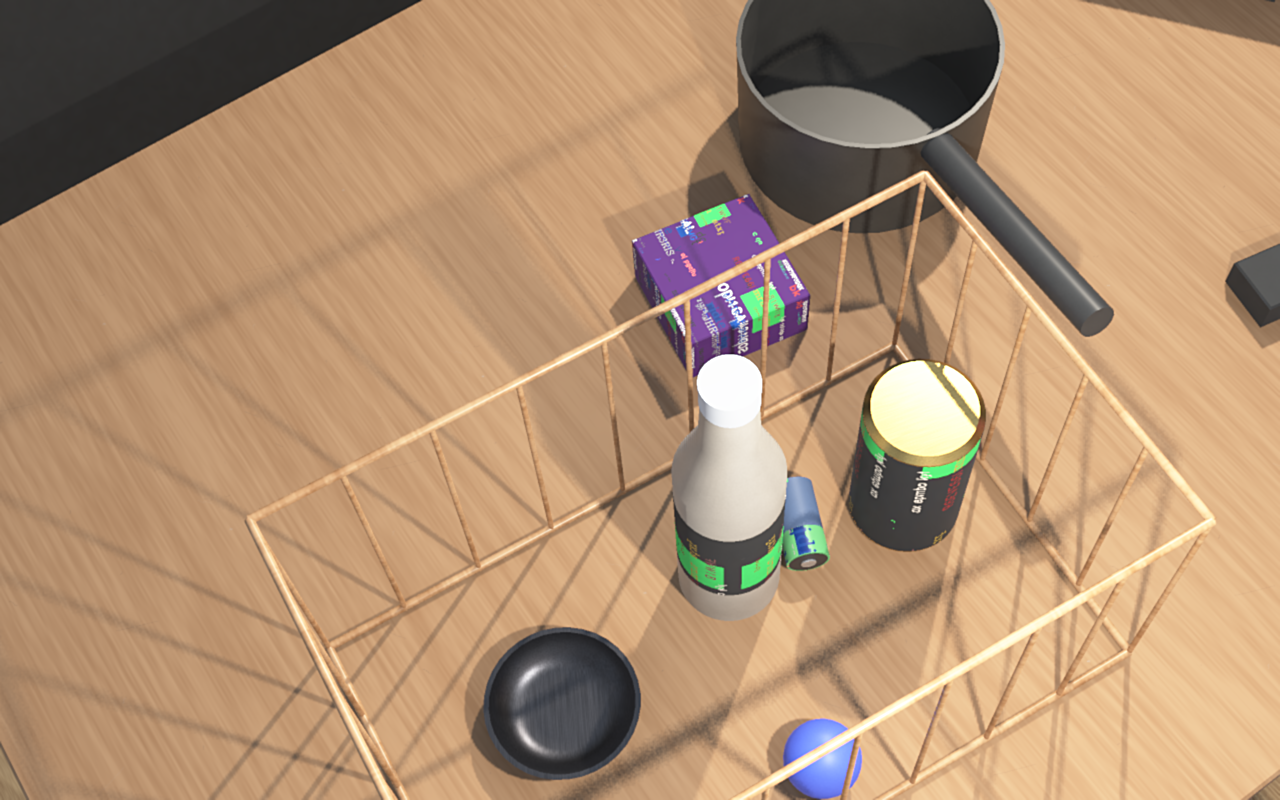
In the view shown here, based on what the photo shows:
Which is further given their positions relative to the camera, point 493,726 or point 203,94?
point 203,94

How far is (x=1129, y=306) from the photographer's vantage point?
3.376 feet

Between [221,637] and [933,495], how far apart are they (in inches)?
16.66

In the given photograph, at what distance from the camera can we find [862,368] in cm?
101.6

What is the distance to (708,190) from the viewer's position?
1088mm

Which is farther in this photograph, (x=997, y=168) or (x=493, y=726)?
(x=997, y=168)

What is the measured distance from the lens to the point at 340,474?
79.0 cm

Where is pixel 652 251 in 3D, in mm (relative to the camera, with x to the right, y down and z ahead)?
(8, -94, 1015)

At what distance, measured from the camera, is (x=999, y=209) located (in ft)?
3.083

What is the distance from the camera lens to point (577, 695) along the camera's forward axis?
3.010ft

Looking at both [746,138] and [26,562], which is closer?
[26,562]

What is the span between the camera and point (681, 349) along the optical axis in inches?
39.70

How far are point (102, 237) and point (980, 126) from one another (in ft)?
1.936

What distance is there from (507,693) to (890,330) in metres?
0.337

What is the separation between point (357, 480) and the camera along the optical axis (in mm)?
995

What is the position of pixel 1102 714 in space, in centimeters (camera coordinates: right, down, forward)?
(26.0, 17.7, 90.2)

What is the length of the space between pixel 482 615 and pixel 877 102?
1.483 ft
